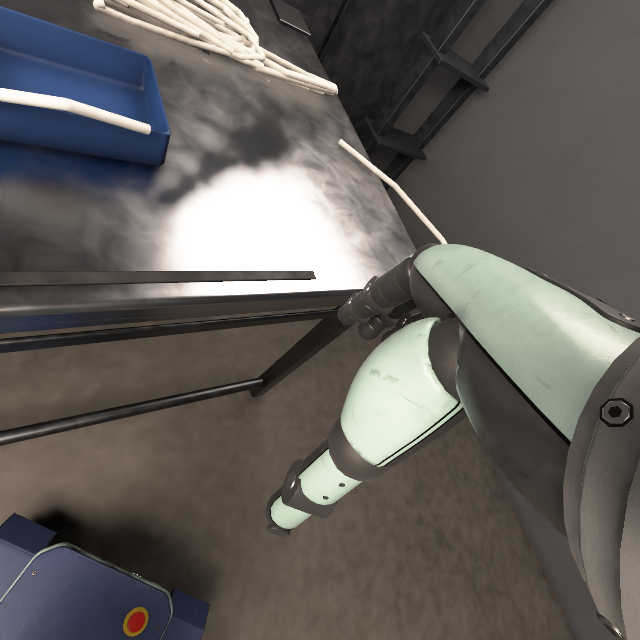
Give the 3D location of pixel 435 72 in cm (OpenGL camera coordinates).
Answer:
(62.5, 134.0, -185.2)

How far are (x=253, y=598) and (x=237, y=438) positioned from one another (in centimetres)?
45.8

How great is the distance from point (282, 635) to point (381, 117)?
80.96 inches

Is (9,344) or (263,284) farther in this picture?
(263,284)

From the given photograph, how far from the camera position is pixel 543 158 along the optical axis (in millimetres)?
1482

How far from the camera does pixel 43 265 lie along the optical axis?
1.131ft

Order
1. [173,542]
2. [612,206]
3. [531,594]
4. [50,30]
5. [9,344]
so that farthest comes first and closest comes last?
[531,594] > [612,206] > [173,542] > [50,30] > [9,344]

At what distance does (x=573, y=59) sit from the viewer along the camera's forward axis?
1369 mm

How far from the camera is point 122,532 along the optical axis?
0.93m

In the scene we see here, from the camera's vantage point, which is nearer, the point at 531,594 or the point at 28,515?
the point at 28,515

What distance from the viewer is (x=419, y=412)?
8.8 centimetres

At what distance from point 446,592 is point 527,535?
0.63 meters

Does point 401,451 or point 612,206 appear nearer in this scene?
point 401,451

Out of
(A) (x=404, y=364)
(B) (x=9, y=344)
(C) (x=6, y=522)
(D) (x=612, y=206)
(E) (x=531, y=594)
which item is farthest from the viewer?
(E) (x=531, y=594)

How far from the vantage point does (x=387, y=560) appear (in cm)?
127.0

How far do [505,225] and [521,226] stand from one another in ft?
0.24

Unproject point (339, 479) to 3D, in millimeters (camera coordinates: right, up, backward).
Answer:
(6, -53, -113)

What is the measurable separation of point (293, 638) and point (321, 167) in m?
1.30

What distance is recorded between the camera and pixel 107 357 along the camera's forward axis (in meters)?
1.11

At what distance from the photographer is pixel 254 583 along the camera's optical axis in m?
1.03

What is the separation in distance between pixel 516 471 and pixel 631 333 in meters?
0.03

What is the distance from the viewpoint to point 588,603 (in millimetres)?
1494

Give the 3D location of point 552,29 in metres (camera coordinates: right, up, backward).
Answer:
(0.962, 1.202, -1.416)
